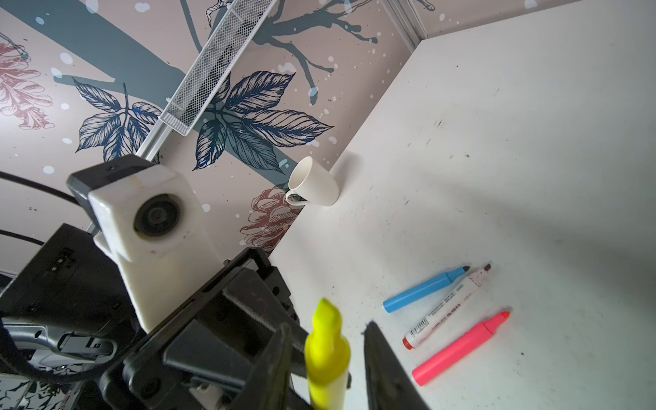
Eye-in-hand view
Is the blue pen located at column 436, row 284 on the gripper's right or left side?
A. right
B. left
A
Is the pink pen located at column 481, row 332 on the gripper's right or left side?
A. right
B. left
A
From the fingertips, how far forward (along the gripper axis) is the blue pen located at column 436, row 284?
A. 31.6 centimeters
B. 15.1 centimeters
B
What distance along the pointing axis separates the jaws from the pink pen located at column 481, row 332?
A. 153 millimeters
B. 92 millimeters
B
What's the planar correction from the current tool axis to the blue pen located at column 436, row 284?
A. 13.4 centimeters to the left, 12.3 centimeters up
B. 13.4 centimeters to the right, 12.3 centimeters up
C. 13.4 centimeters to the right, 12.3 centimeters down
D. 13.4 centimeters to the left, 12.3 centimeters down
C
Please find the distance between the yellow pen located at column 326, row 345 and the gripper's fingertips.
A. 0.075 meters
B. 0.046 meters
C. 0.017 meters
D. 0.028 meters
D
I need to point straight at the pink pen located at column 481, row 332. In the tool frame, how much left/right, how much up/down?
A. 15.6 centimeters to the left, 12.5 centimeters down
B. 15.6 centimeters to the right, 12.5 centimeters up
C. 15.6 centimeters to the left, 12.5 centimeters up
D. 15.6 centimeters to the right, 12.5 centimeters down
D
